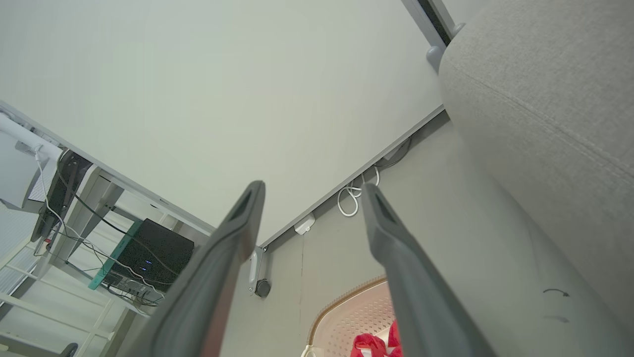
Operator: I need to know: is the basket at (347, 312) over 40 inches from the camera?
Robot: No.
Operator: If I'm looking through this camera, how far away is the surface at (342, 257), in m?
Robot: 0.767
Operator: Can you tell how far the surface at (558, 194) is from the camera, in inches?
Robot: 8.0
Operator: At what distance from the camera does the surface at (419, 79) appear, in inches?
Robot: 26.7
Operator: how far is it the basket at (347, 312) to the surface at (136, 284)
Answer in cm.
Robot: 178.2
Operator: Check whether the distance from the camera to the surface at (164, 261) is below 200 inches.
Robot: Yes.
